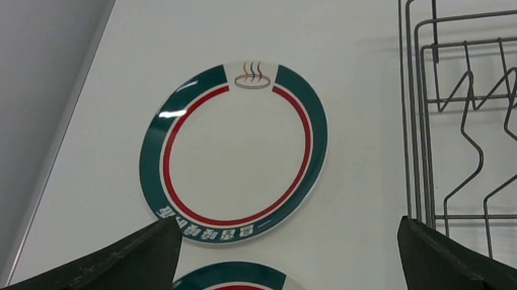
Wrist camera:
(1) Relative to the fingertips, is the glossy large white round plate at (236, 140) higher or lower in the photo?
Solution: The glossy large white round plate at (236, 140) is higher in the photo.
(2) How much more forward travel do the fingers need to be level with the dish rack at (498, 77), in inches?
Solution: That'd be 9.2 in.
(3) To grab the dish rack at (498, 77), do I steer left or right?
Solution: Confirmed: right.
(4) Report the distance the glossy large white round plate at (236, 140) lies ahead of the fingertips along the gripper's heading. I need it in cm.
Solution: Roughly 21.5 cm ahead of the tips.
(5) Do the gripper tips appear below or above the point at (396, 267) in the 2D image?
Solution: The gripper tips appear above the point at (396, 267) in the 2D image.
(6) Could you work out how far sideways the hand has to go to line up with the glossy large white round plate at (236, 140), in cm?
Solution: For the glossy large white round plate at (236, 140): 6.2 cm left.
